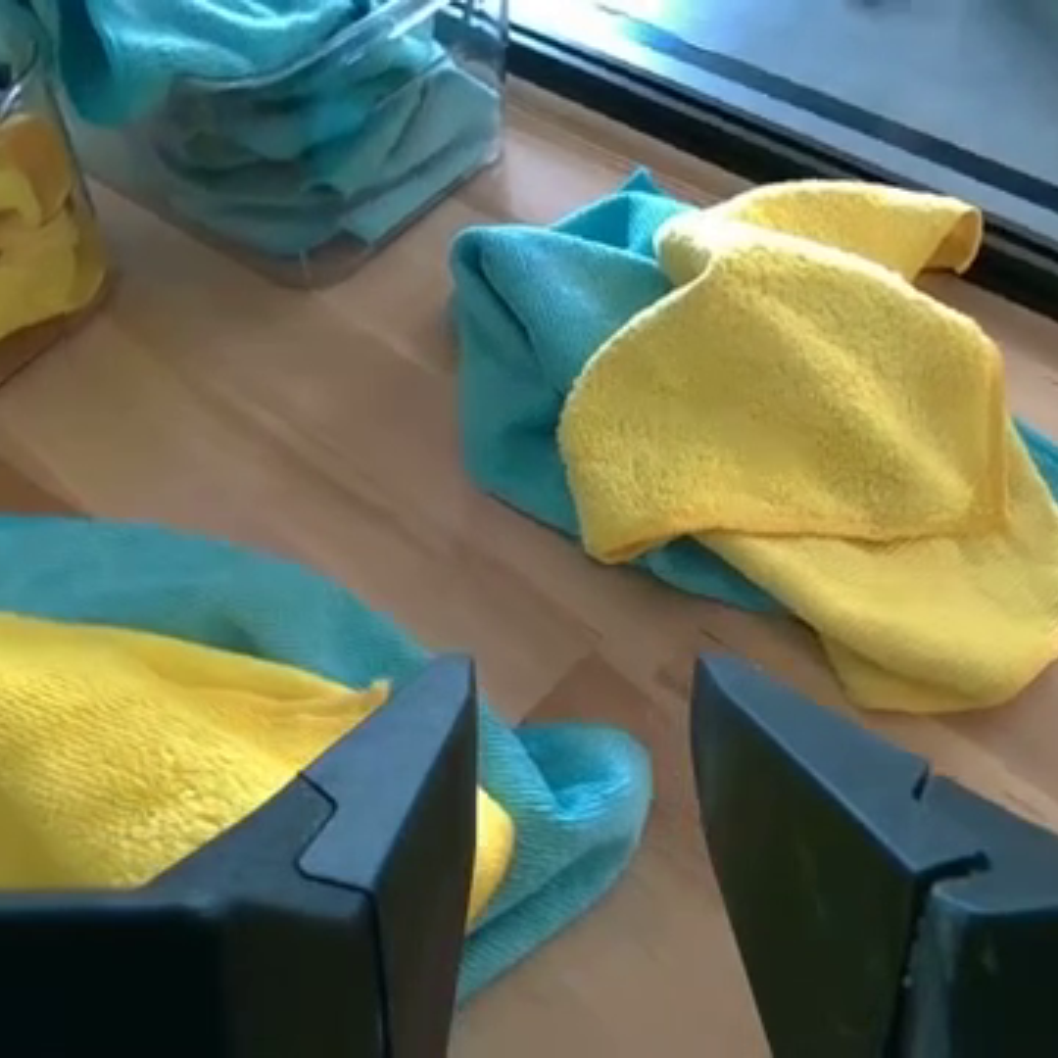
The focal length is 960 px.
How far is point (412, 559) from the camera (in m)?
0.34
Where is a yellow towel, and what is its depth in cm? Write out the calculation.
Location: (786, 424)
Endpoints: (587, 552), (1004, 400)
Apparent size = √((1004 − 587)² + (552 − 400)²) = 444 px
Actual size ≈ 14.5 cm
Depth = focal length × actual size ÷ apparent size = 960 × 14.5 ÷ 444 = 31.4 cm
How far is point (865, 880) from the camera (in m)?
0.07
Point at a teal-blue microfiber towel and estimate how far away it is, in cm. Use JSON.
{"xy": [124, 574], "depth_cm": 31.4}
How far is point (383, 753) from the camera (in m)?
0.08
